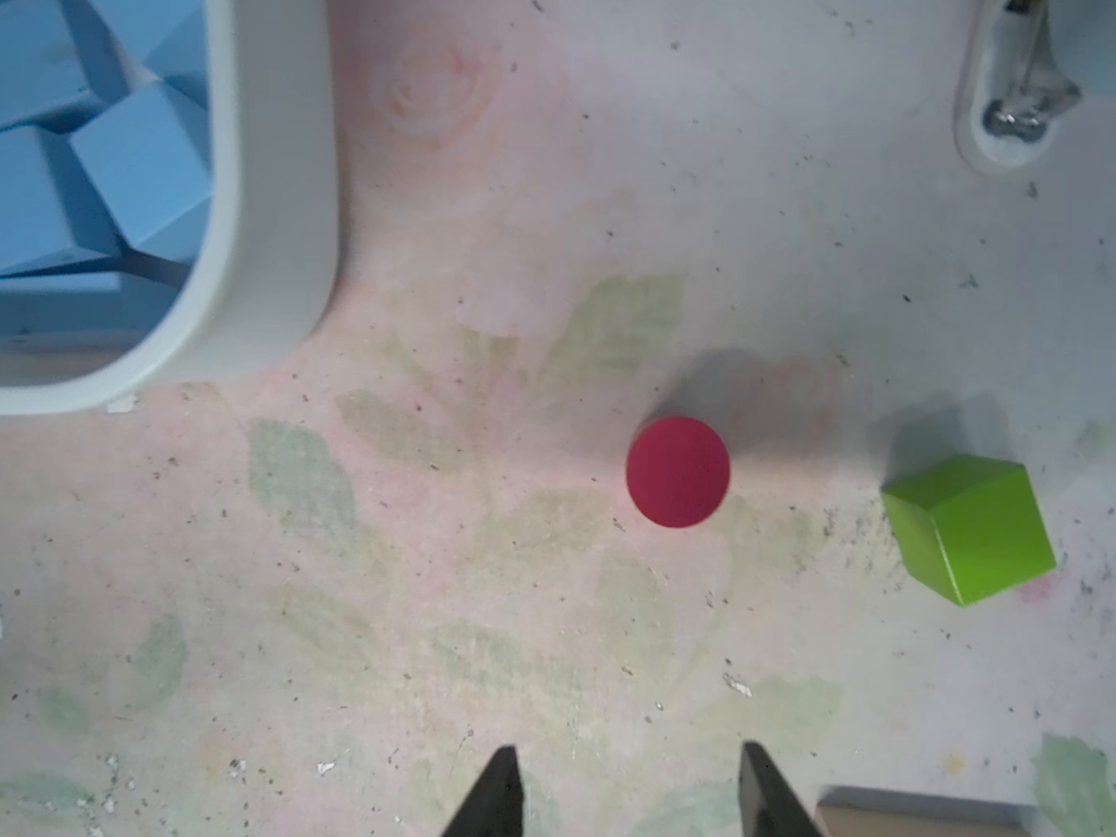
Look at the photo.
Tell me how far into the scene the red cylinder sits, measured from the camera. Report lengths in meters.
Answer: 0.150 m
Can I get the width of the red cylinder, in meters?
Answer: 0.029 m
